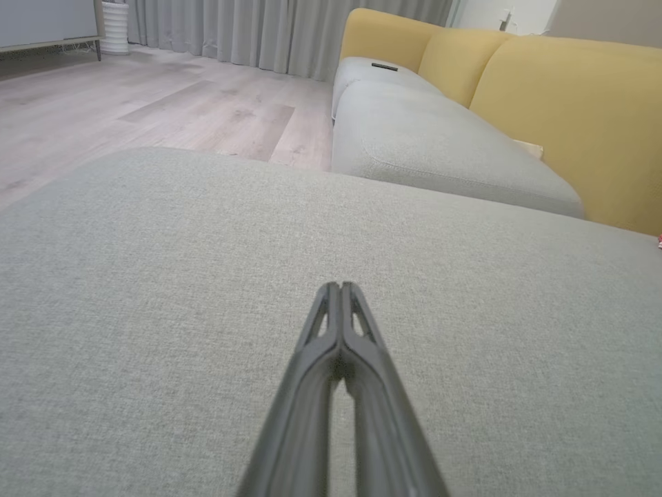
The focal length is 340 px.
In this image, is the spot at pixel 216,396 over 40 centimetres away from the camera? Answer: no
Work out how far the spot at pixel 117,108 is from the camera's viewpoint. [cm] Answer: 168.4 centimetres
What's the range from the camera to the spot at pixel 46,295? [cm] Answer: 22.3 centimetres
